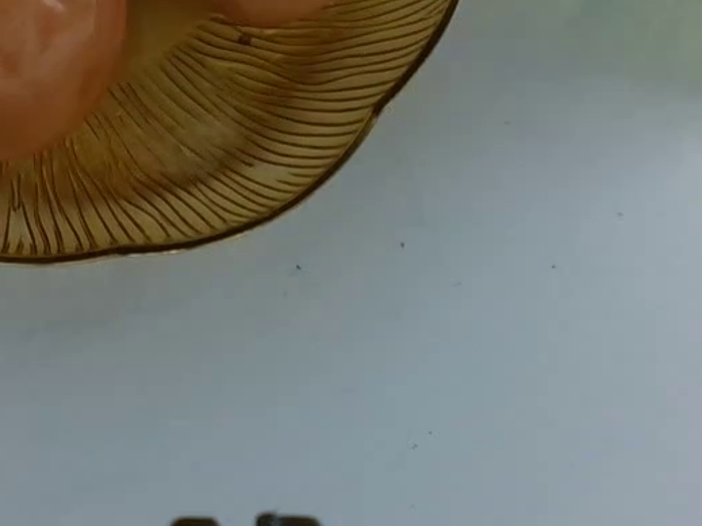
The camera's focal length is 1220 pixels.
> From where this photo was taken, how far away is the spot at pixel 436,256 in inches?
16.3
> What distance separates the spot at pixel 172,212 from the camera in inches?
15.0
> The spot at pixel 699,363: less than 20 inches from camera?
Yes
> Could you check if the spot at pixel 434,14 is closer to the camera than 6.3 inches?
No
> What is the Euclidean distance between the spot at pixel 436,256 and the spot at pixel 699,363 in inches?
3.7
